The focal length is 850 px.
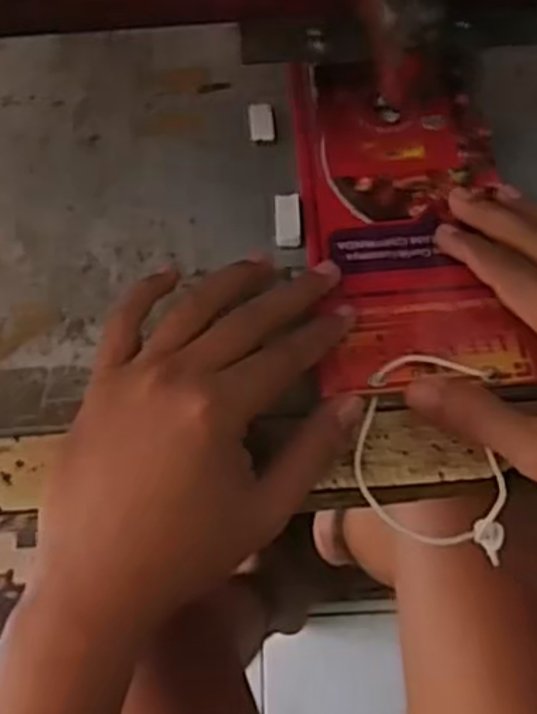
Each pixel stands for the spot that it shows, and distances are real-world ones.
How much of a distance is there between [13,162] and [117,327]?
14.2 cm

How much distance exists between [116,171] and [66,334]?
9.9cm

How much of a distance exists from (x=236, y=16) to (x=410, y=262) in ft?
0.484

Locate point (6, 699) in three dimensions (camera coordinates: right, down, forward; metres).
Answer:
(-0.098, 0.127, 0.328)

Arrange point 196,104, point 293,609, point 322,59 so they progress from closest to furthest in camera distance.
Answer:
point 322,59
point 196,104
point 293,609

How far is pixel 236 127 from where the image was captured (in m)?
0.455

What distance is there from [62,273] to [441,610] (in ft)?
0.908

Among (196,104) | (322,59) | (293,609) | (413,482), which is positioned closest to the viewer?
(413,482)

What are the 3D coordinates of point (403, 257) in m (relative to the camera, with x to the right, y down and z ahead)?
(0.067, -0.050, 0.416)

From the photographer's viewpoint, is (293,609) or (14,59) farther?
(293,609)

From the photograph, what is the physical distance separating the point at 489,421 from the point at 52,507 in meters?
0.185

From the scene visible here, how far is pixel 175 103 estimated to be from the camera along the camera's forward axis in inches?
18.41

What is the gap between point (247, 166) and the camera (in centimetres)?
44.5

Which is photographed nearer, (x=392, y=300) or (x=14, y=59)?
(x=392, y=300)

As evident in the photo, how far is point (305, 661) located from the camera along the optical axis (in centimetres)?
119.1

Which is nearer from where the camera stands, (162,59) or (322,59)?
(322,59)

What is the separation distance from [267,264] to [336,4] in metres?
0.130

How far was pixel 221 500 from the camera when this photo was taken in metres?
0.338

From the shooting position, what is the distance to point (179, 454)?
0.328 m

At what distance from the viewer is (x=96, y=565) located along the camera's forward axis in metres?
0.327

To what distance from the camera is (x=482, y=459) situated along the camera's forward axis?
374mm

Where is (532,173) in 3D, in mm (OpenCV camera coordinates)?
(139, -97, 437)

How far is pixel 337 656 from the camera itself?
1.185 meters
